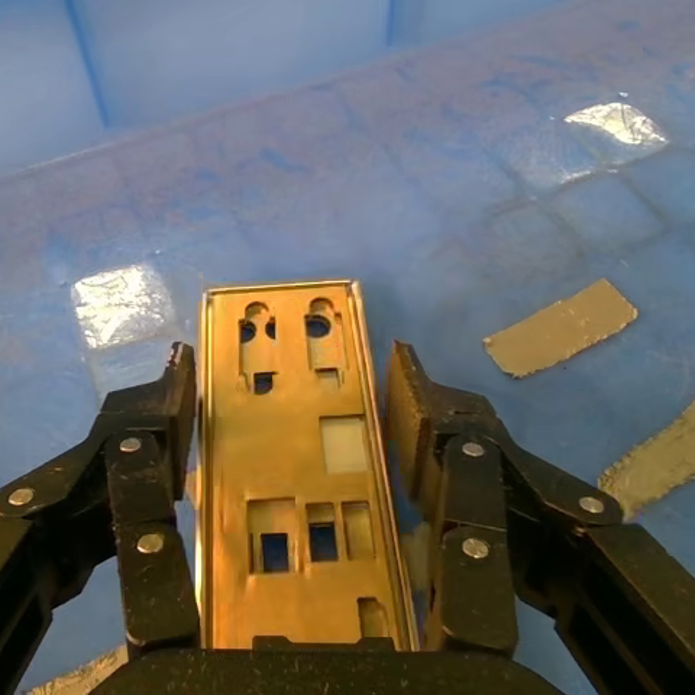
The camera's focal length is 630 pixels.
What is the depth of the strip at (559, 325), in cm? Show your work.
Real size: about 1.8 cm
Endpoints: (549, 305), (574, 355)
Size in pixels = sqrt((574 - 549)^2 + (355 - 305)^2) = 56 px
Depth = focal length * real size / size in pixels = 630 * 1.8 / 56 = 20.2 cm
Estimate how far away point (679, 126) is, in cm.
24.7
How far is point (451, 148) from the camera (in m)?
0.25
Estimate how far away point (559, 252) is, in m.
0.21
